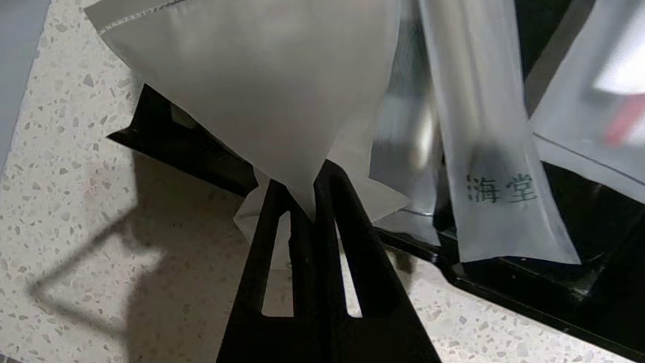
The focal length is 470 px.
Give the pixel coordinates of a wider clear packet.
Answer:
(620,76)

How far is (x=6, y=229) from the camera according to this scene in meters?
0.211

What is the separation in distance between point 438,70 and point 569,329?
0.325ft

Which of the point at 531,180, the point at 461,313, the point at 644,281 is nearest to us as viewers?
the point at 531,180

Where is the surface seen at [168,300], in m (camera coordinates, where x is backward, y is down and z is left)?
(-0.219, 0.058, 0.075)

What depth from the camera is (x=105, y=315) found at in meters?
0.220

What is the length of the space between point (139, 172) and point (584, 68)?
183mm

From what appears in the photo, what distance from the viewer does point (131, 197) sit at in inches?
8.23

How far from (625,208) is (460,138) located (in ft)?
0.278

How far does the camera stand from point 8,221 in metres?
0.210

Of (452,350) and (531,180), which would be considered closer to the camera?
(531,180)

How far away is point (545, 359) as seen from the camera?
0.746ft

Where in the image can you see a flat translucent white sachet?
[268,61]

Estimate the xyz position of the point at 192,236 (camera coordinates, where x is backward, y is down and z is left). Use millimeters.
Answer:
(-213, 26, 61)

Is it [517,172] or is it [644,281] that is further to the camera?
[644,281]

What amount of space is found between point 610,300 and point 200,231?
0.174 meters

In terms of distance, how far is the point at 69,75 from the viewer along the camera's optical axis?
198 mm

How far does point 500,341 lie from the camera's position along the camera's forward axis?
22.5cm

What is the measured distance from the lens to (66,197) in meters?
0.208
